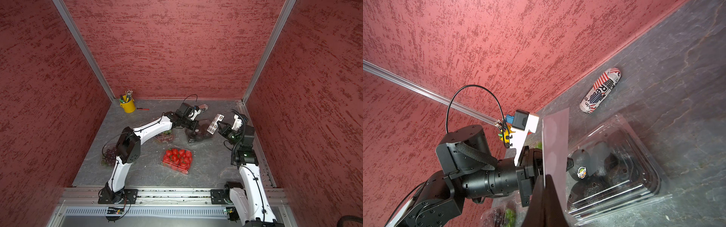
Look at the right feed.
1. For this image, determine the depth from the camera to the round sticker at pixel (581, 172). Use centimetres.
27.5
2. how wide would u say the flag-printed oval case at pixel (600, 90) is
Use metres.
0.057
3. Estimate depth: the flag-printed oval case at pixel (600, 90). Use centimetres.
39.8
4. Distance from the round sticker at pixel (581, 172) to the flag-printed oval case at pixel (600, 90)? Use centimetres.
24.1
